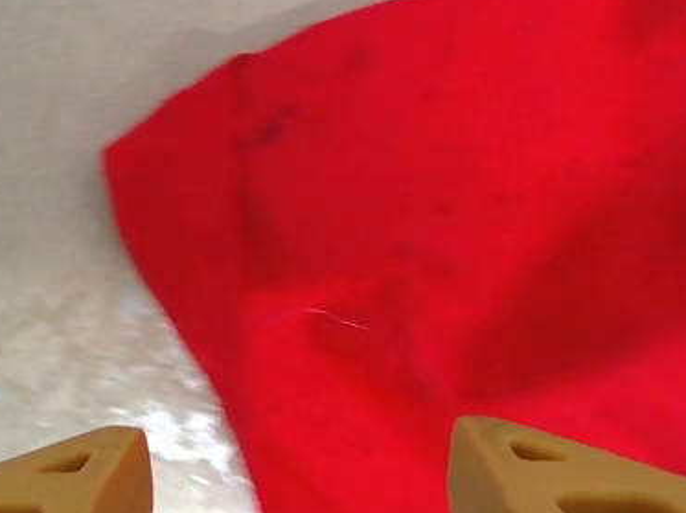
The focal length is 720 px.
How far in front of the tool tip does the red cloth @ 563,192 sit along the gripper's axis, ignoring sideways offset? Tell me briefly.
Approximately 0.081 m.

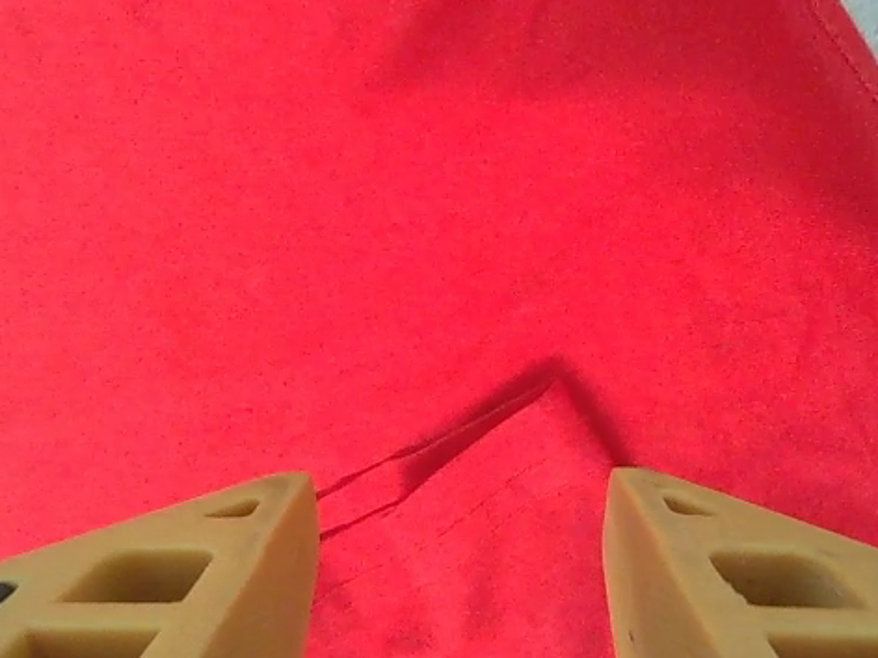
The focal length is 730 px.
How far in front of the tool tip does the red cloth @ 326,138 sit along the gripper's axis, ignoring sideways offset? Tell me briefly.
Approximately 0.090 m.

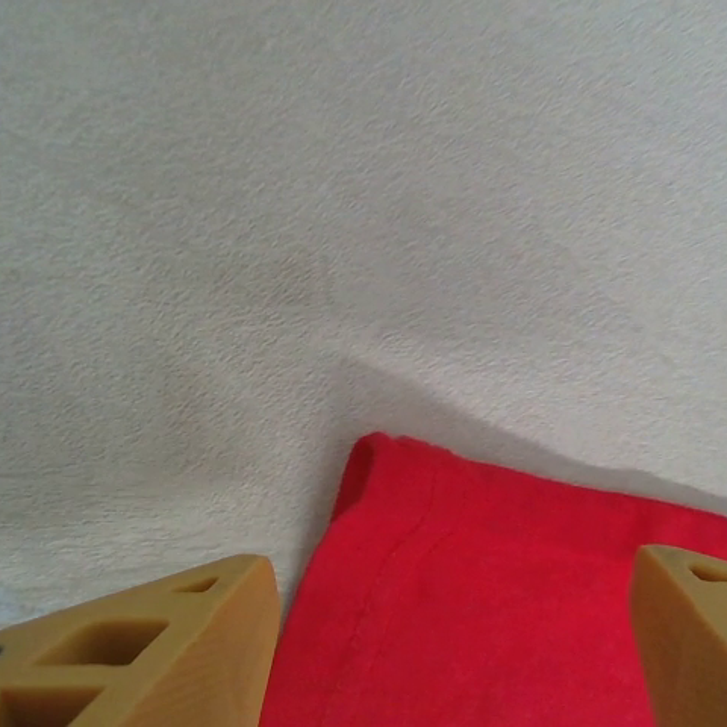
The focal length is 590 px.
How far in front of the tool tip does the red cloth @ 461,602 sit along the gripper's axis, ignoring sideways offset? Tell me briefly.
Approximately 0.022 m.

